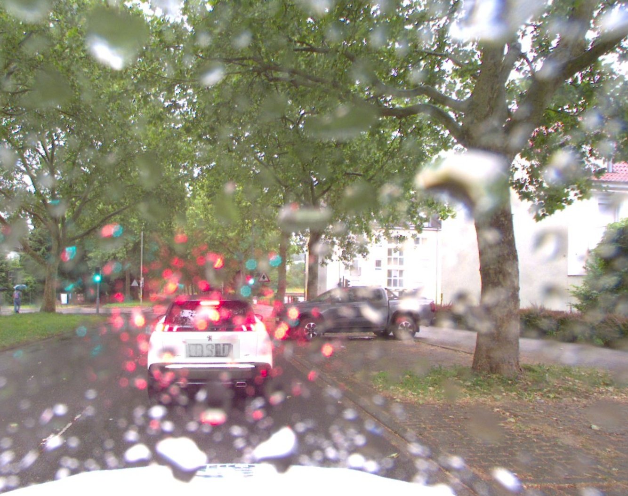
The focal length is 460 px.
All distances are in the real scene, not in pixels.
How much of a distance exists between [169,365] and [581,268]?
2409cm

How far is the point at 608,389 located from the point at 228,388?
18.3 feet

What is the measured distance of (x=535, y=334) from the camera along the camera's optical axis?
17.5 metres

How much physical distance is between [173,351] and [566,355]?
991 cm

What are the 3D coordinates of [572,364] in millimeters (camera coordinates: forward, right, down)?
(9807, 4692, 2220)

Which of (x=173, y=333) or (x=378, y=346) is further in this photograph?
(x=378, y=346)

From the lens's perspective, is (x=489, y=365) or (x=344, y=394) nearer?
(x=344, y=394)

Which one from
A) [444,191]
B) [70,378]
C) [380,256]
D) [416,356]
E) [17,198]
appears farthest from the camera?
[380,256]

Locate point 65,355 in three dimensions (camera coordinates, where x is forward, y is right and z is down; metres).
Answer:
(10.12, -6.18, 2.59)

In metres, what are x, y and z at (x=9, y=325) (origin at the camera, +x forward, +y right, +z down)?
(15.76, -12.05, 2.96)

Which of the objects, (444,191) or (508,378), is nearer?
(508,378)

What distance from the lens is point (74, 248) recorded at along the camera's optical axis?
51.9 meters

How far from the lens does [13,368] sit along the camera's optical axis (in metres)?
8.20

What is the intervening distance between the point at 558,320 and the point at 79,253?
59728 mm

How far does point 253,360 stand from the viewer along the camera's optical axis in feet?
19.5

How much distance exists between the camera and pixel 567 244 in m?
25.3

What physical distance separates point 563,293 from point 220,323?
76.4 feet

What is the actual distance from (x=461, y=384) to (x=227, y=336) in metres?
3.82

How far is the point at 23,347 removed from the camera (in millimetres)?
11553

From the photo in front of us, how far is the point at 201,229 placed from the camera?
45.2 metres

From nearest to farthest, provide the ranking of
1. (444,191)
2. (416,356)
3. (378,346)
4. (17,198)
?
(416,356)
(378,346)
(444,191)
(17,198)

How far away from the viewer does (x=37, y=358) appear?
9.31 m

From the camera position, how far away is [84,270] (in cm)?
6135
